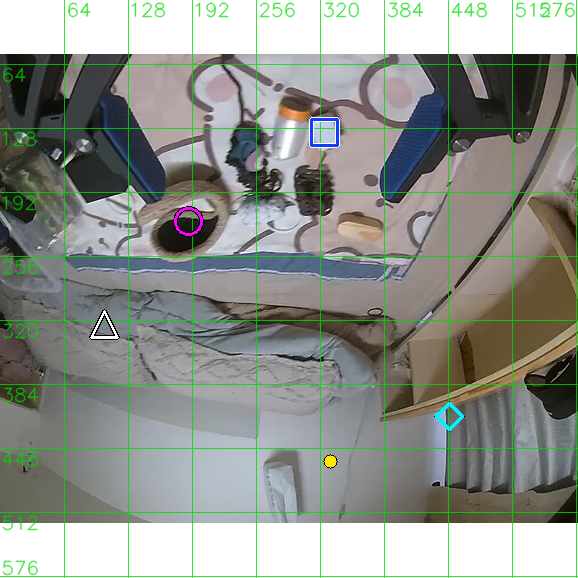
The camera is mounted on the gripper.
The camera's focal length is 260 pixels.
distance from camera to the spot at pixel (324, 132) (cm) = 28.9
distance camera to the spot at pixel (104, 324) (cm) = 74.0
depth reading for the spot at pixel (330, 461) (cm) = 94.4
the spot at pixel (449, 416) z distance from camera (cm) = 90.5
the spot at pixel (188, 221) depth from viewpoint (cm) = 44.9
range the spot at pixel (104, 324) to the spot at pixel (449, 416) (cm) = 148.0
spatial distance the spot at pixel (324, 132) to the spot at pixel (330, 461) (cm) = 118.1
